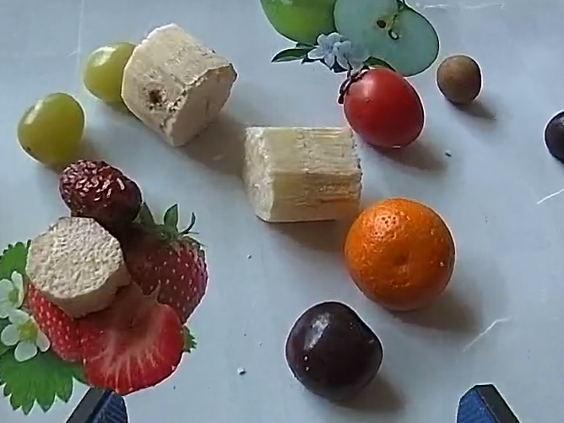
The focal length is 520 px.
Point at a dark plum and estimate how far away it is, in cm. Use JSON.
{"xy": [333, 349], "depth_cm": 14.7}
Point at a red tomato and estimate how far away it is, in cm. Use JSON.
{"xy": [383, 107], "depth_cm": 19.1}
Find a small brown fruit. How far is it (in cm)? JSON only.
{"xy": [459, 78], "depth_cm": 21.5}
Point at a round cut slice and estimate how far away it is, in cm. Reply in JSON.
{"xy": [79, 263], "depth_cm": 14.8}
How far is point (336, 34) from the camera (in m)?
0.226
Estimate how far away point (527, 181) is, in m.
0.213
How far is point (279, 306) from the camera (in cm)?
17.1
